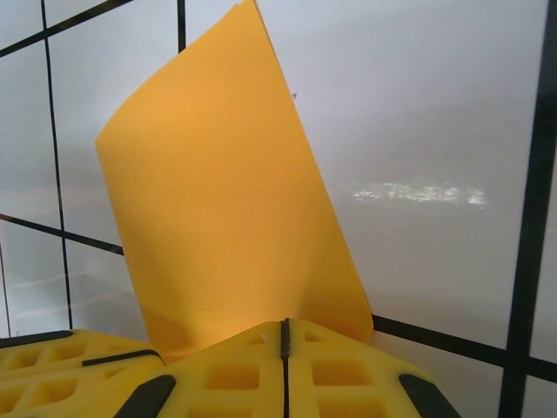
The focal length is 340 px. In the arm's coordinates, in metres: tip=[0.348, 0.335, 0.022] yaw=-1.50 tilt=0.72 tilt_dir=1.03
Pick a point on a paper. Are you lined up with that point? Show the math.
Paper: at (221, 209)
Where the gripper would land if it went straight down: (302, 329)
Error right in the image ≈ -0.029 m
Error up in the image ≈ 0.034 m
Image right, in the arm's axes = (cos(yaw), sin(yaw)) = (cos(-1.50), sin(-1.50)) = (0.071, -0.997)
Image up, in the arm's axes = (-sin(yaw), cos(yaw)) = (0.997, 0.071)
Move = error right × image right + error up × image up = -0.029 × (0.071, -0.997) + 0.034 × (0.997, 0.071) = (0.032, 0.031) m
Goal = tip + move = (0.348, 0.335) + (0.032, 0.031) = (0.380, 0.366) m
Length of the move = √(0.032² + 0.031²) = 0.045 m
Lined up (within 0.02 m)? 0.045 ≥ 0.02, so no
